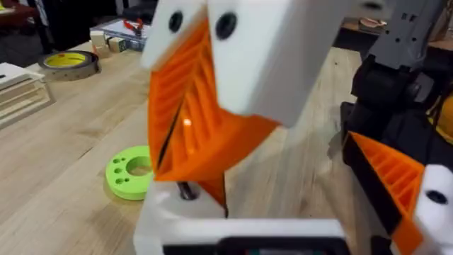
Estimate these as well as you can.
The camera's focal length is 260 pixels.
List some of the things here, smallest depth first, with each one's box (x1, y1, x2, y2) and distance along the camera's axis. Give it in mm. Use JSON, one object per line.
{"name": "green plastic ring", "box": [105, 146, 152, 200], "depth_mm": 325}
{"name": "small wooden block", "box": [0, 77, 55, 129], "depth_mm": 453}
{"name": "tape roll", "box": [38, 50, 100, 81], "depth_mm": 584}
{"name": "small wooden block", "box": [90, 30, 107, 47], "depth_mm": 625}
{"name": "small wooden block", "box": [93, 45, 111, 59], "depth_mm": 649}
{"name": "small wooden block", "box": [108, 37, 127, 52], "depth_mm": 681}
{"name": "red pliers", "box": [123, 18, 144, 37], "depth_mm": 714}

